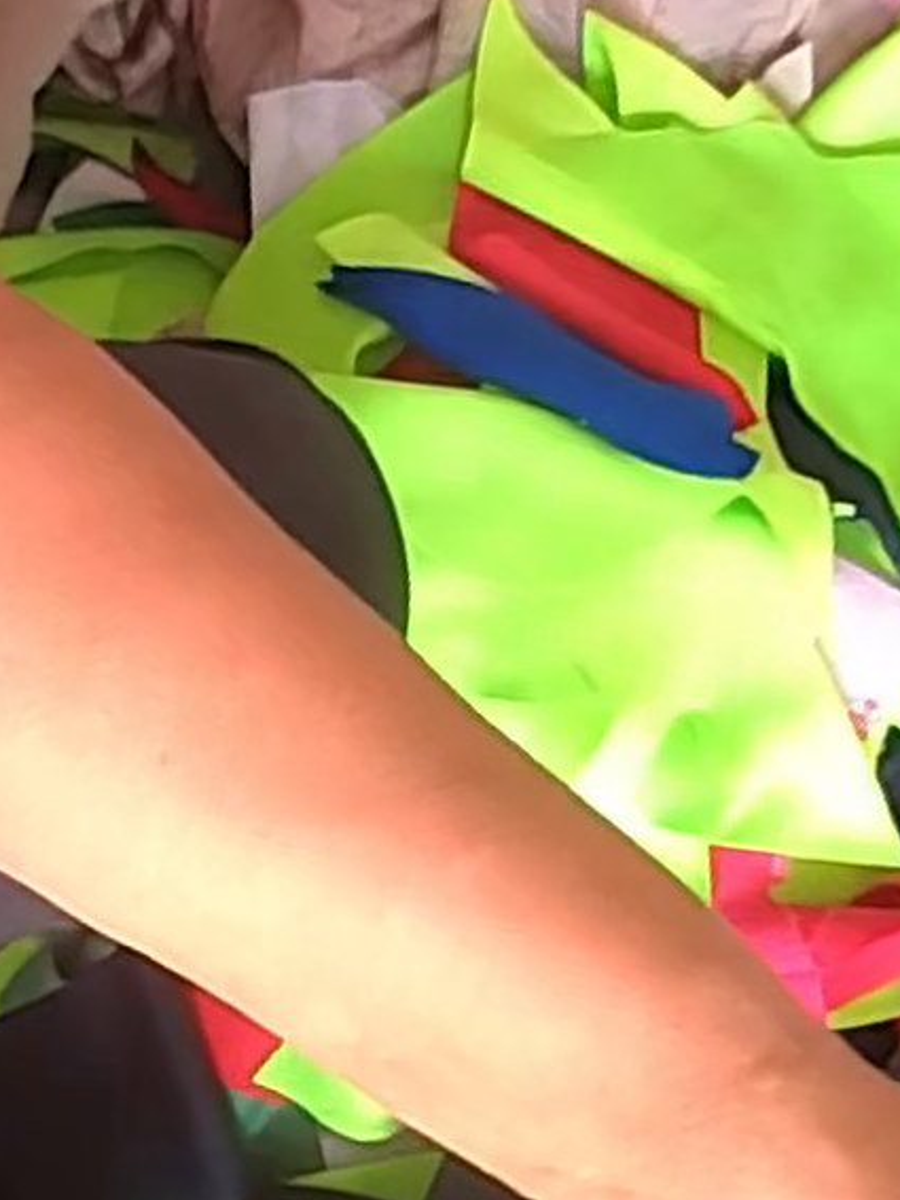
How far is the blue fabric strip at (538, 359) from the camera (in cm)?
51.4
